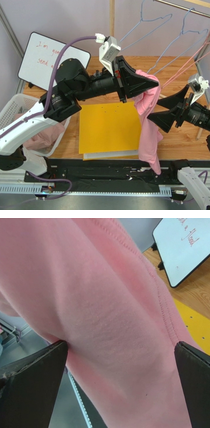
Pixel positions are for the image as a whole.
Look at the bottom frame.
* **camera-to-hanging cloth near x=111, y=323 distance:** 0.13 metres
